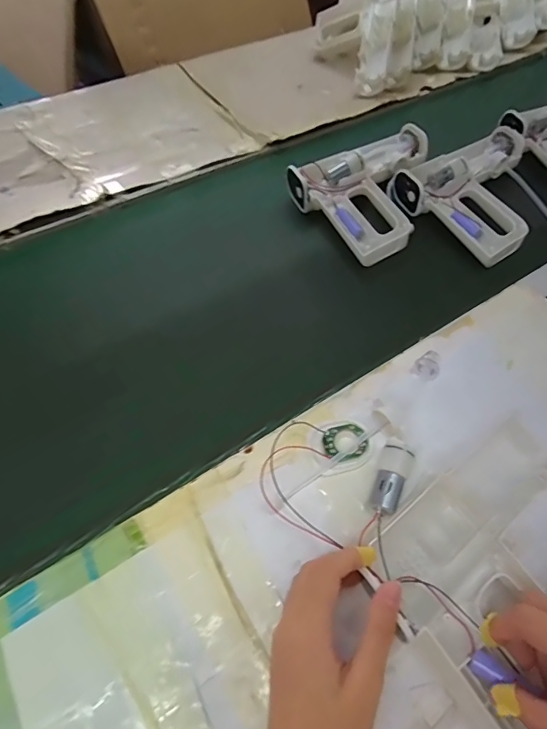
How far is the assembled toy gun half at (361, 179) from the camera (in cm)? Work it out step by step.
Opposite edges: (288, 192), (428, 142)
Physical span ~ 20.6 cm
Span in pixels = sqrt((428 - 288)**2 + (192 - 142)**2) = 149 px
Focal length ~ 430 px
Depth = focal length * physical span / span in pixels = 430 * 20.6 / 149 = 59.4 cm
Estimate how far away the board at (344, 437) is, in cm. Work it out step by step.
Opposite edges: (321, 442), (367, 442)
Physical span ~ 4.1 cm
Span in pixels = 367 - 321 = 46 px
Depth = focal length * physical span / span in pixels = 430 * 4.1 / 46 = 38.3 cm
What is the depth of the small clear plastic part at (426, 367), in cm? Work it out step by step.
Opposite edges: (427, 351), (427, 381)
Physical span ~ 3.0 cm
Span in pixels = 381 - 351 = 30 px
Depth = focal length * physical span / span in pixels = 430 * 3.0 / 30 = 43.0 cm
